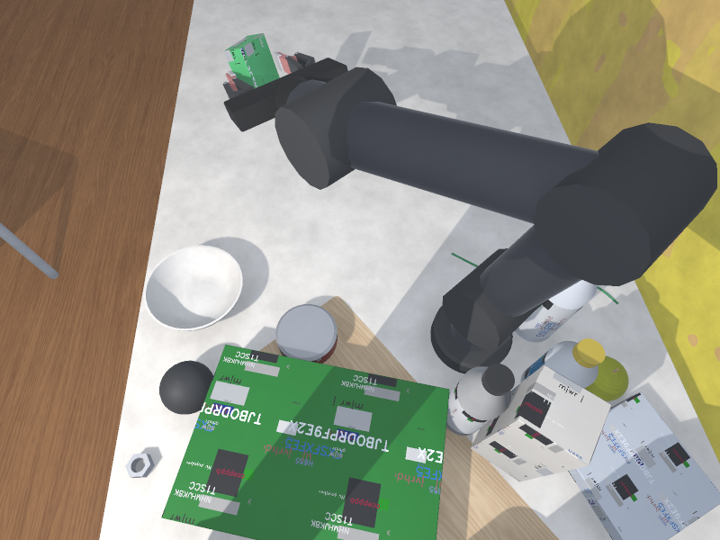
Input: please estimate depth for the box located at (252,60)
Answer in a sentence.
Output: The depth is 63.7cm.
Input: In this image, is the nut located at (133,463) over 30cm away from the camera? Yes or no?
Output: Yes.
Input: distance camera the bowl located at (193,288)
Tell me briefly.
Output: Depth: 66.0cm.
Input: What's the 3D distance the box located at (252,60) to the surface at (478,40)? Tell me briefly.
Output: About 61.0cm.
